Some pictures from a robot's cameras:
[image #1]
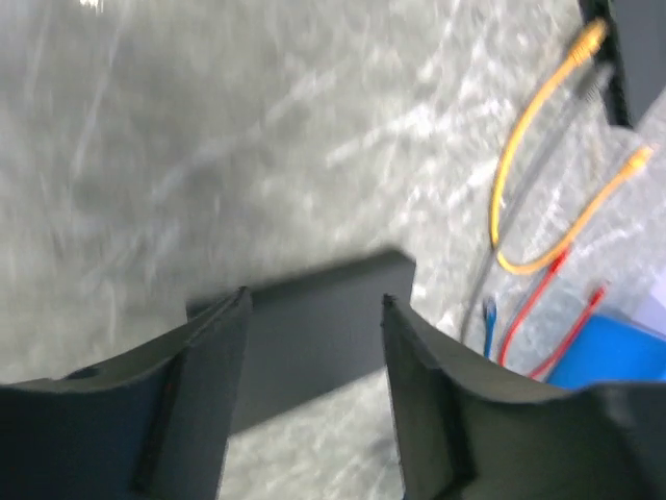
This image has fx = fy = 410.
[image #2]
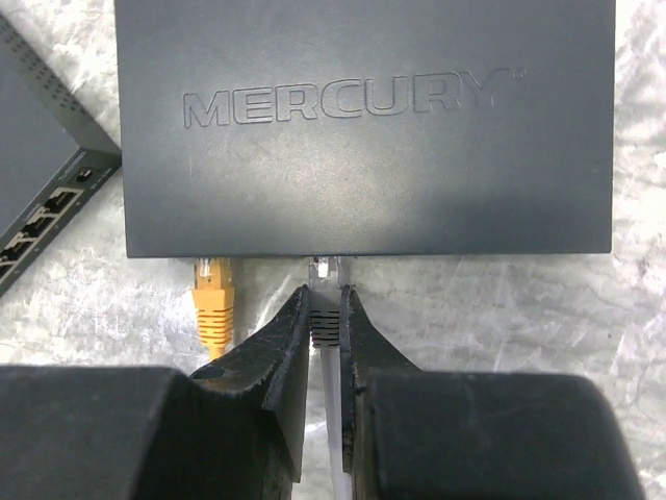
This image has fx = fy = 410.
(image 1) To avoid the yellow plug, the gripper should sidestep left.
